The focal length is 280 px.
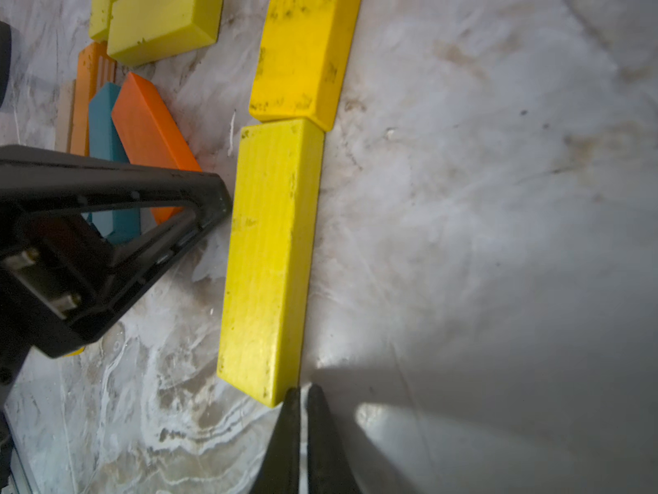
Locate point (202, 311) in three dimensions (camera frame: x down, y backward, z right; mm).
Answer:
(29, -128, -61)

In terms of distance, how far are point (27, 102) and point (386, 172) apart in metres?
0.439

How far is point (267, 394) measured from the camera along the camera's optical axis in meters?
0.089

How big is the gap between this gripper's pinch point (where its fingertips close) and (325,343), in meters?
0.020

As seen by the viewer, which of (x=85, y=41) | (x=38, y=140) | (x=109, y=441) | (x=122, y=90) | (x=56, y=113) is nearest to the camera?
(x=122, y=90)

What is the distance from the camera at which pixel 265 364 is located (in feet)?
0.296

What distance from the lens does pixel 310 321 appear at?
0.325ft

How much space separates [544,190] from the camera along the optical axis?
7.0 cm

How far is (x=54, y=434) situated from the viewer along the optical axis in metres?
0.216

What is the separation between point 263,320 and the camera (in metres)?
0.091

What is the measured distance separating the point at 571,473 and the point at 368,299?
0.185ft

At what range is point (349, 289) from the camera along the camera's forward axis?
0.303ft

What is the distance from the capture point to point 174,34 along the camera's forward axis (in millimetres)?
128

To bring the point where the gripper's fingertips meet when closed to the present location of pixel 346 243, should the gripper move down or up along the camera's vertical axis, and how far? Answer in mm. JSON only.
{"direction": "up", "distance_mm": 51}

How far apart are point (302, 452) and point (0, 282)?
11.3 centimetres

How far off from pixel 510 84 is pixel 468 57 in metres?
0.014

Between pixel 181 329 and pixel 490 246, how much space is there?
13.7 centimetres

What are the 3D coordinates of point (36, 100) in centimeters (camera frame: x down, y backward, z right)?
(-14.9, -27.3, -32.0)

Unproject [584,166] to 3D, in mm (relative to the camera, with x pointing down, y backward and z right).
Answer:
(-17, -67, 57)

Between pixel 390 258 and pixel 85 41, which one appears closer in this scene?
pixel 390 258

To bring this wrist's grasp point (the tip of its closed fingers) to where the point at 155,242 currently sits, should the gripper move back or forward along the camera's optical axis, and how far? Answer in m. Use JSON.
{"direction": "forward", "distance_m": 0.025}

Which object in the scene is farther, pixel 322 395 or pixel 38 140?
pixel 38 140

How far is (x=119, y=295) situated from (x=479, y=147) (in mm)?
137

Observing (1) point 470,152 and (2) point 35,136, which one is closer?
(1) point 470,152

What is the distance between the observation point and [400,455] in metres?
0.083

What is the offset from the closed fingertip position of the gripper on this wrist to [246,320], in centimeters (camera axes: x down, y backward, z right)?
(-2.6, 0.1, -2.1)

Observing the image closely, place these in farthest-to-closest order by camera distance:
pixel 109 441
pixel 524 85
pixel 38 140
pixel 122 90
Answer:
pixel 38 140 > pixel 109 441 > pixel 122 90 > pixel 524 85
